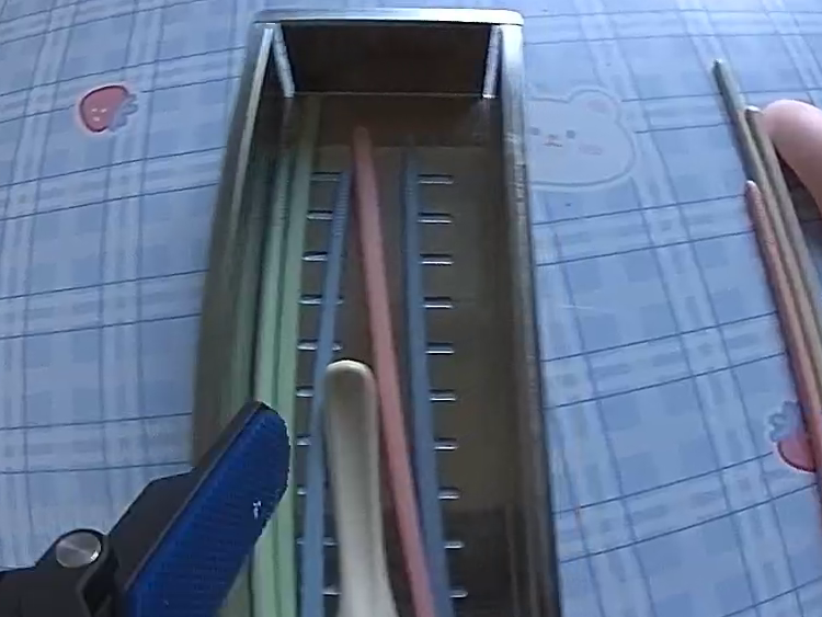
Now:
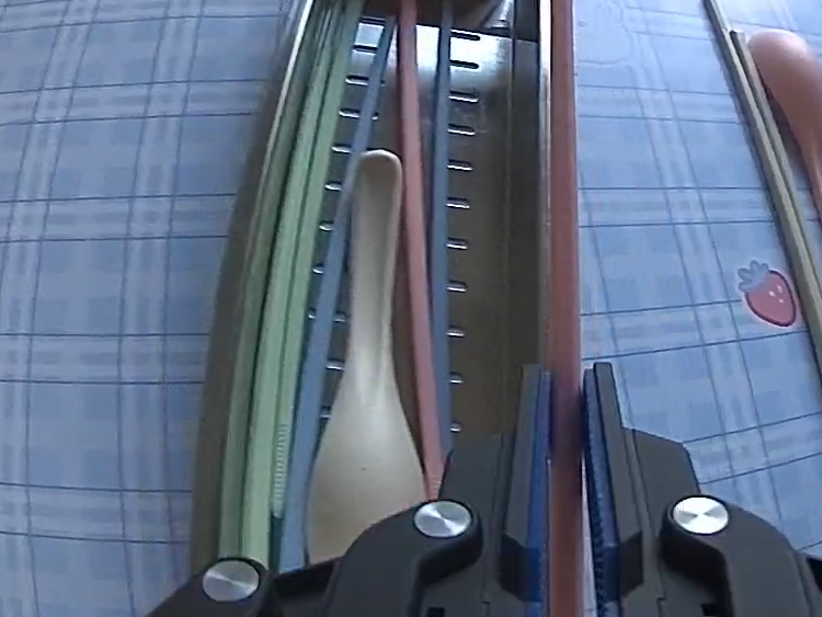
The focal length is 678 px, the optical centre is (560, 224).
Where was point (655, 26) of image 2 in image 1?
[659, 119]
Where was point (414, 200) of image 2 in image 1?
[391, 401]
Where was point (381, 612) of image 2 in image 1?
on the gripper
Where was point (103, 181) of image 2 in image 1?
[72, 404]
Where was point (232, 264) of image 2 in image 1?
hidden
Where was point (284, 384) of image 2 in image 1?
out of view
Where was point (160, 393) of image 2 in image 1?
out of view
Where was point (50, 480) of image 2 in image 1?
out of view
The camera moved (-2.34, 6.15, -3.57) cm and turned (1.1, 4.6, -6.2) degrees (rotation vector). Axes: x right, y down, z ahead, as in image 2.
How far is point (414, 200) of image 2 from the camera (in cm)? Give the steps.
In image 1: (391, 401)
Lens distortion: too large to triangulate
Estimated depth ≈ 22.6 cm
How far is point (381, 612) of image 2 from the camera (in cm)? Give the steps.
In image 1: it moves with the camera, so can't triangulate
Estimated depth ≈ 6.1 cm
